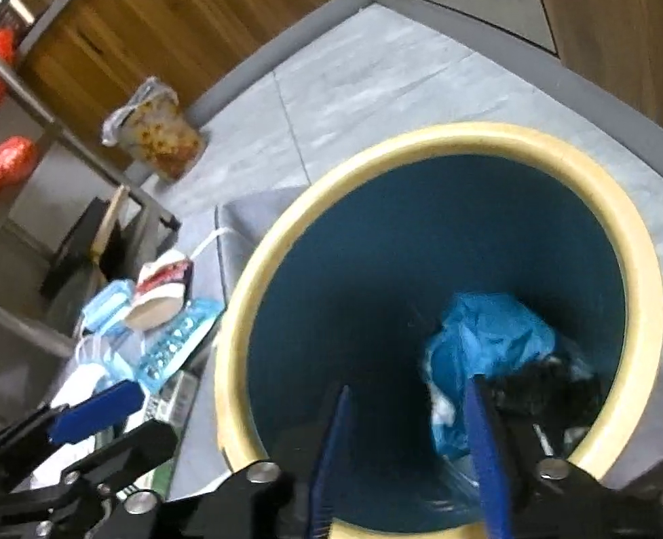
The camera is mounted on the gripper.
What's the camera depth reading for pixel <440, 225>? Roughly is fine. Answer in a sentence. I'd estimate 312 millimetres.
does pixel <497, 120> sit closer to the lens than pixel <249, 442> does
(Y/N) N
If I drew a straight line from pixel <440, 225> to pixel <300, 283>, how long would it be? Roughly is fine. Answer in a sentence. It's about 114 millimetres.
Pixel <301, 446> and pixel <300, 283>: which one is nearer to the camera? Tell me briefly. Going with pixel <301, 446>.
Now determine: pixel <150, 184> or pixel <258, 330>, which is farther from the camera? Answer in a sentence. The farther one is pixel <150, 184>.
